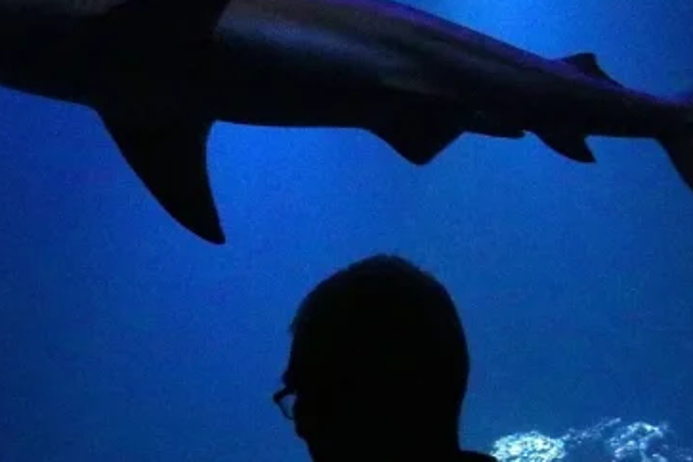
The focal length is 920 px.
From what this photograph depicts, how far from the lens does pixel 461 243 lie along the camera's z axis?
203ft

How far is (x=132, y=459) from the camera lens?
153 ft

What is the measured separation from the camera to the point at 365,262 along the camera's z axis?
1.99 metres

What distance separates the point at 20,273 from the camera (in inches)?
1735

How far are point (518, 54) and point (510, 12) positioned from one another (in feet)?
118

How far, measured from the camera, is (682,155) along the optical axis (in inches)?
155

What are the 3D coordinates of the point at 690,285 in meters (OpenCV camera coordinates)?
(16.74, 2.71, 47.54)

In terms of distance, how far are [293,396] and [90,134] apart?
44.2m

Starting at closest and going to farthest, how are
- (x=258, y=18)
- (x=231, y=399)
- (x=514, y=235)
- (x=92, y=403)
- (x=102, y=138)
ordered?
(x=258, y=18) < (x=102, y=138) < (x=92, y=403) < (x=514, y=235) < (x=231, y=399)

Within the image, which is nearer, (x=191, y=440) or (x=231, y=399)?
(x=191, y=440)

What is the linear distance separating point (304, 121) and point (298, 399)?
1725 millimetres

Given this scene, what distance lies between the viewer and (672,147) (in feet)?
13.0

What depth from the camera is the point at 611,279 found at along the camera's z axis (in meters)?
58.3

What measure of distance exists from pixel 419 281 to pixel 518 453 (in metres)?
19.4

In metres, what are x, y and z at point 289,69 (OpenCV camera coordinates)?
(-0.20, -0.56, 3.17)

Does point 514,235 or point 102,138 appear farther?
point 514,235

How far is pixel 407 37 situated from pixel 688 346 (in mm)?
45810

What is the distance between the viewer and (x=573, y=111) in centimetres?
362

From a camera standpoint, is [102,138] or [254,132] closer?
[102,138]

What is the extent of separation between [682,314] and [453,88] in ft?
153

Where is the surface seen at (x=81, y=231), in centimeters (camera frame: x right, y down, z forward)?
(-1670, 5, 5615)

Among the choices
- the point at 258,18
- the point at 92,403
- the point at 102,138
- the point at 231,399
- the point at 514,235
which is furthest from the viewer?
the point at 231,399

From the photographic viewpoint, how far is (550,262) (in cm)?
6967
